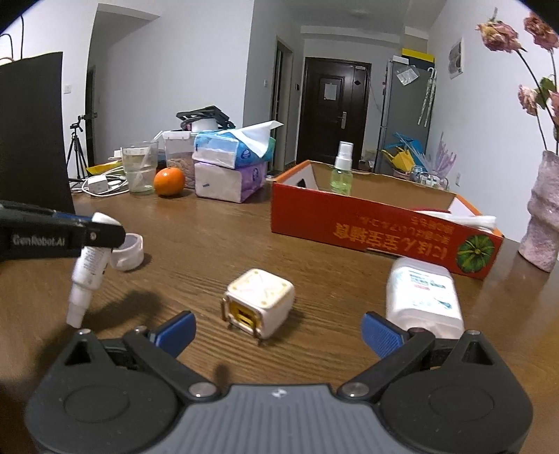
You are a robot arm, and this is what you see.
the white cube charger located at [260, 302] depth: 7 inches.
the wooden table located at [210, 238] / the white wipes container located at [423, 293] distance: 10 inches.
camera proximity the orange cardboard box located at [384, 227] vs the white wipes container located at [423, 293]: The white wipes container.
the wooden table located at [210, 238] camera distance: 13 inches.
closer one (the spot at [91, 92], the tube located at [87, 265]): The tube located at [87, 265].
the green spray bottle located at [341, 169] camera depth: 14 inches.
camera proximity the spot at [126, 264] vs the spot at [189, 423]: The spot at [189, 423].
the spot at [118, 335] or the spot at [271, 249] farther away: The spot at [271, 249].
